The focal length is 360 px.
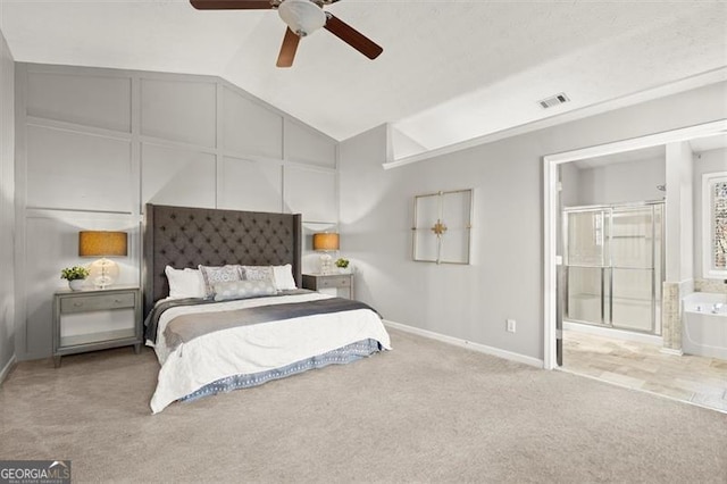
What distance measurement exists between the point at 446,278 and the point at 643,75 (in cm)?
265

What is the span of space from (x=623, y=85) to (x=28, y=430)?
5.22m

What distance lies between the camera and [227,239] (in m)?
4.68

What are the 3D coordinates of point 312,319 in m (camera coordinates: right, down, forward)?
(-0.46, 0.70, 3.27)

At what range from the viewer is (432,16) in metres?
3.08

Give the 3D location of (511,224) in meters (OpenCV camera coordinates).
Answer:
(1.52, -0.18, 3.71)

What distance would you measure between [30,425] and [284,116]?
437cm

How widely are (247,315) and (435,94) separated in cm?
315

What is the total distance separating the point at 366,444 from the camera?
212 cm

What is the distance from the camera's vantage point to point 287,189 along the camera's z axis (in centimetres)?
534

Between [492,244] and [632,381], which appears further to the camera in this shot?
[492,244]

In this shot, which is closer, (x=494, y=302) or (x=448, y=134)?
(x=494, y=302)

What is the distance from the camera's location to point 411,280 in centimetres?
482

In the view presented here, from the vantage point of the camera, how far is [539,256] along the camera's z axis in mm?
3484

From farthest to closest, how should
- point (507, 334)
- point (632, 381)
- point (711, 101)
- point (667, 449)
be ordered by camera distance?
point (507, 334), point (632, 381), point (711, 101), point (667, 449)

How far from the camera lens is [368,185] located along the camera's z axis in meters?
5.46

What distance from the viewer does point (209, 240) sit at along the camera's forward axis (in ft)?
14.9

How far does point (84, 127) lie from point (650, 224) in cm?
689

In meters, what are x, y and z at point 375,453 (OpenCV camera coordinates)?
(0.07, 1.19, 2.03)

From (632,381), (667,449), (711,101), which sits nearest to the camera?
(667,449)

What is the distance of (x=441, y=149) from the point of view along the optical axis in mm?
4387

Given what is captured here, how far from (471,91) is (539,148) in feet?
3.27
